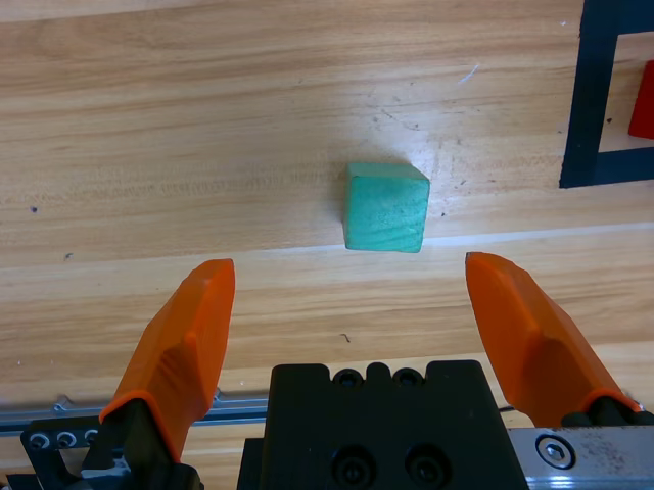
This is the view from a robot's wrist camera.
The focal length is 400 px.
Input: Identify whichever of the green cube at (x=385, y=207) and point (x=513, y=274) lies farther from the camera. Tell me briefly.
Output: It's the green cube at (x=385, y=207).
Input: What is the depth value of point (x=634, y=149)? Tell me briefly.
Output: The camera is 23.6 centimetres from point (x=634, y=149).
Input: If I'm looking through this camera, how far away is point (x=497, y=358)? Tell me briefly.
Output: That's 11.3 centimetres.
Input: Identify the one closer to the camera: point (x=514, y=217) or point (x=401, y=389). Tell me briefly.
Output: Point (x=401, y=389), by the look of it.
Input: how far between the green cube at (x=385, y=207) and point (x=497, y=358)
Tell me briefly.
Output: They're about 10.9 centimetres apart.
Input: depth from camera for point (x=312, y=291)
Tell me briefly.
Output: Somewhere near 27.1 centimetres.
